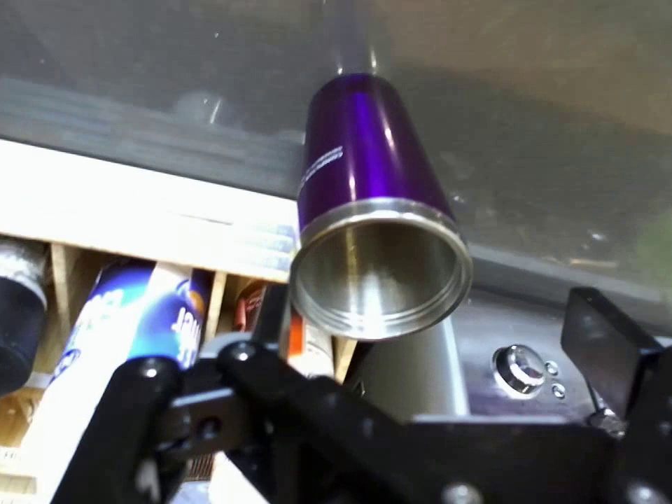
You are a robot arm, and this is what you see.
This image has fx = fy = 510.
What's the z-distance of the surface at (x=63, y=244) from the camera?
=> 0.311 m
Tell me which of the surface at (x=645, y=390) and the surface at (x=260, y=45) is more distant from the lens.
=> the surface at (x=260, y=45)
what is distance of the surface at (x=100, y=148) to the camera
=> 0.367 m
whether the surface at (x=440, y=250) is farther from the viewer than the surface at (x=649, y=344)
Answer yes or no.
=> yes
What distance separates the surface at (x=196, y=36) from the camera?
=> 0.317 m
